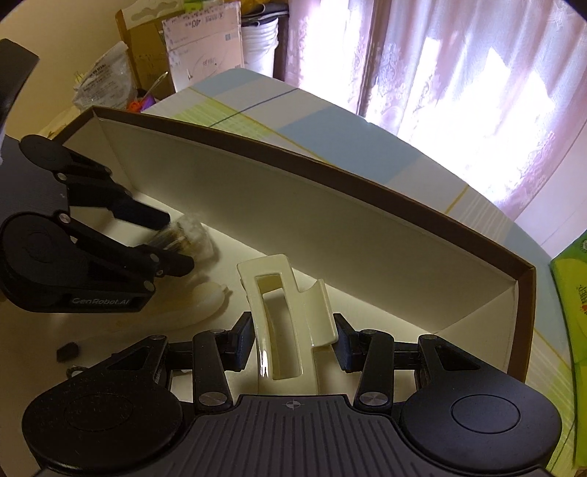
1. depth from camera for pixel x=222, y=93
0.374 m
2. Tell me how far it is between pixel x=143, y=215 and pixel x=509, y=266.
0.239 m
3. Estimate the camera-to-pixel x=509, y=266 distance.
0.100 m
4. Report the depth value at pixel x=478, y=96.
0.762 m
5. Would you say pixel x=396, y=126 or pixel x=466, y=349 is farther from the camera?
pixel x=396, y=126
